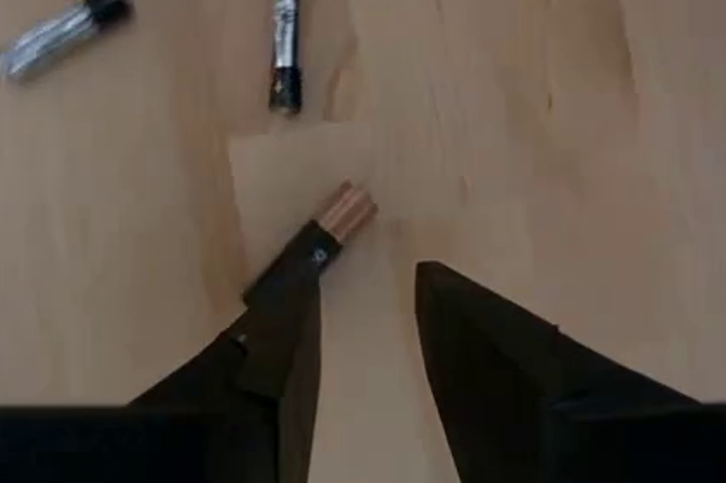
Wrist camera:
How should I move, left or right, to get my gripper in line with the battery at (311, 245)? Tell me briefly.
Left, I think.
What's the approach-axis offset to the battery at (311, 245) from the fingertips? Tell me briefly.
The battery at (311, 245): 5.8cm.
